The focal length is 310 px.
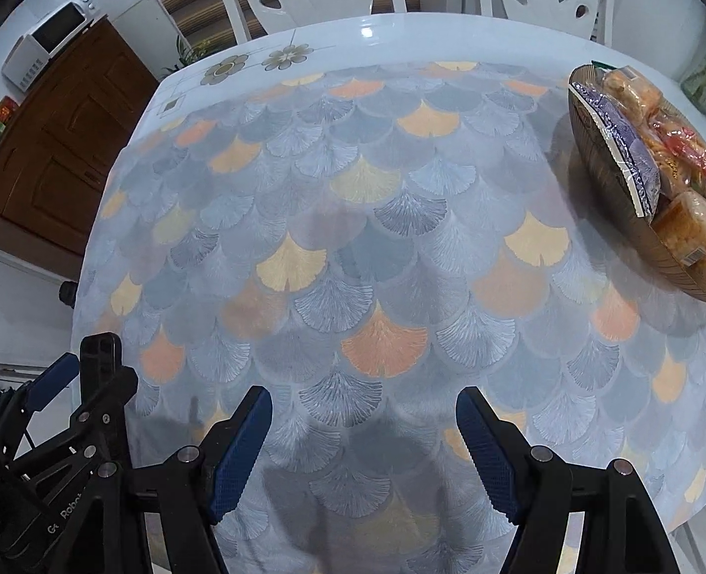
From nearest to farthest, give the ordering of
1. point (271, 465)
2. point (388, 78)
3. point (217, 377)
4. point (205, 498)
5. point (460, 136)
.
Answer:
point (205, 498) → point (271, 465) → point (217, 377) → point (460, 136) → point (388, 78)

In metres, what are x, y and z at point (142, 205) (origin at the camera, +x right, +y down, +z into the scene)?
(-0.242, -0.099, 0.285)

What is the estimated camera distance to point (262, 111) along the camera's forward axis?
29.3 cm

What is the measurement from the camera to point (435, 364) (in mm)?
193

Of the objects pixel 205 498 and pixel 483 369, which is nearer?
pixel 205 498

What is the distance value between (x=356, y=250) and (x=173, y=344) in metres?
0.173

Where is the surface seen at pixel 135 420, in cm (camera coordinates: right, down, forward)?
(-20.4, 11.9, 21.3)

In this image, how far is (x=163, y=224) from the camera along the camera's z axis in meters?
0.269

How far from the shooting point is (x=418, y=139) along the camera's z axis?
0.248m

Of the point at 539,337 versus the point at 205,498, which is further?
the point at 539,337

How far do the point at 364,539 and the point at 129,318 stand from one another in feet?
0.939

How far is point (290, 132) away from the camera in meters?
0.274

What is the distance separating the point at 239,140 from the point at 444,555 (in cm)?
41.4

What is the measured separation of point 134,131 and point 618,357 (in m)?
0.693

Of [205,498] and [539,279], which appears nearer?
[205,498]

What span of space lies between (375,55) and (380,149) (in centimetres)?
19.0

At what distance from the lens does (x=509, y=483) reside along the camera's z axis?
0.061 m

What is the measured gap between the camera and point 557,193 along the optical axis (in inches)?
8.40

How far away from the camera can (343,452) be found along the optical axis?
18.4 centimetres

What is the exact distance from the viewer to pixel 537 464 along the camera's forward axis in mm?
62

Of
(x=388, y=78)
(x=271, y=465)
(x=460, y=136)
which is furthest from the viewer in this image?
(x=388, y=78)

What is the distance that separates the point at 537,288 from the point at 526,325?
0.030 metres

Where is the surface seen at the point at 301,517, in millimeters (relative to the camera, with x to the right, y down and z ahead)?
(-39, 163, 172)
